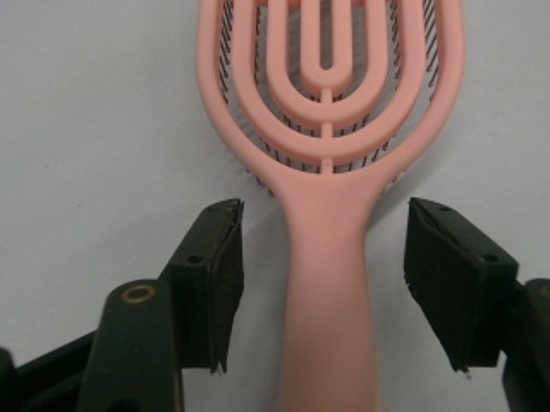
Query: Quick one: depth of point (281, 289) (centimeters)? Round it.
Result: 12 centimeters.
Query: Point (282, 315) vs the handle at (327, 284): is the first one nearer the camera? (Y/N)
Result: N
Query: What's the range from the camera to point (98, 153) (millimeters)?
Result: The depth is 132 millimeters.
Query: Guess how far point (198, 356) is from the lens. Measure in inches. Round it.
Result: Approximately 3 inches.
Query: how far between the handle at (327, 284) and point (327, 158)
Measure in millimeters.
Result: roughly 34 millimeters
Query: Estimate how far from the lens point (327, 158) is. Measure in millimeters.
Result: About 102 millimeters.
